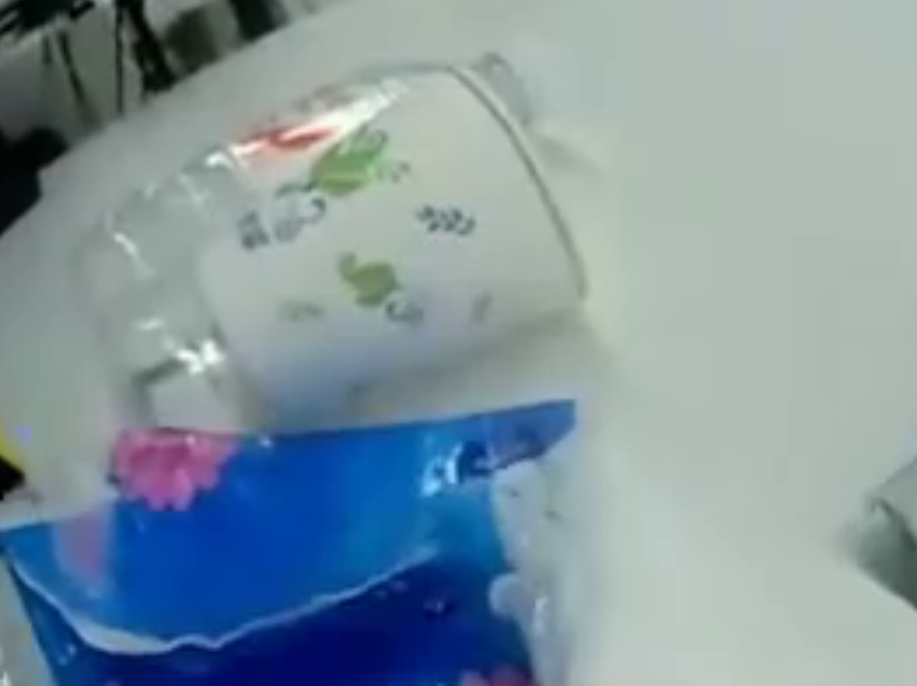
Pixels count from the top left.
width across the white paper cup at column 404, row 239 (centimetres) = 8.1
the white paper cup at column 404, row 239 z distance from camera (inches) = 6.3
